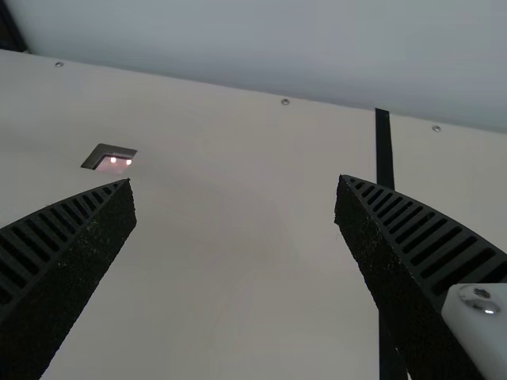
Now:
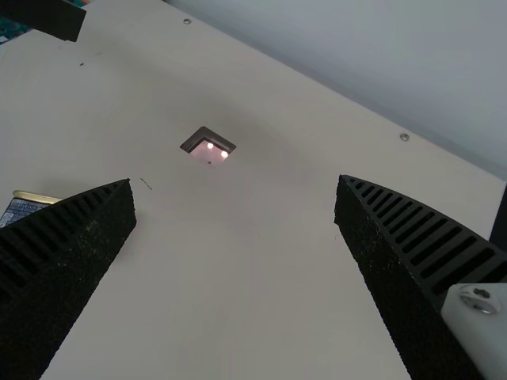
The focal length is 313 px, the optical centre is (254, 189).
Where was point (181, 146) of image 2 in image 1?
[83, 166]
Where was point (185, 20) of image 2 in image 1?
[57, 64]
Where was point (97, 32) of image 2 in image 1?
out of view
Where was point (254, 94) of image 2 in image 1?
[143, 106]
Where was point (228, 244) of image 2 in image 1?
[154, 233]
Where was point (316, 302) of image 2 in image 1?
[252, 252]
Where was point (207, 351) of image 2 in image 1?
[161, 333]
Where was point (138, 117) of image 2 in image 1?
[30, 155]
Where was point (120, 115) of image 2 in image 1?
[9, 159]
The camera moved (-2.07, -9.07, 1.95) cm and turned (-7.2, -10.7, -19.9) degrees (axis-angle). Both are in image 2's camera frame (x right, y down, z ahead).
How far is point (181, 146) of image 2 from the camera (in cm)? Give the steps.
Match in image 1: (83, 166)
Lens distortion: small
Corrected for the turn = (83, 166) rotated by (7.2, 10.7, 19.9) degrees = (171, 85)
Parallax in y = 85 - 146 = -61 px
Pixels from centre = 85 - 189 = -104 px
Depth = (focal length * move down - pixels from centre * move ahead) / parallax = (313 * (-9.07) - (-104) * 1.95) / (-61) = (-2838.91 - (-202.8)) / (-61) = -2636.11 / (-61) = 43.2 cm
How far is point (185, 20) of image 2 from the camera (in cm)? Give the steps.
Match in image 1: (57, 64)
Lens distortion: small
Corrected for the turn = (57, 64) rotated by (7.2, 10.7, 19.9) degrees = (177, -22)
Parallax in y = -22 - 20 = -42 px
Pixels from centre = -22 - 189 = -211 px
Depth = (focal length * move down - pixels from centre * move ahead) / parallax = (313 * (-9.07) - (-211) * 1.95) / (-42) = (-2838.91 - (-411.45)) / (-42) = -2427.46 / (-42) = 57.8 cm
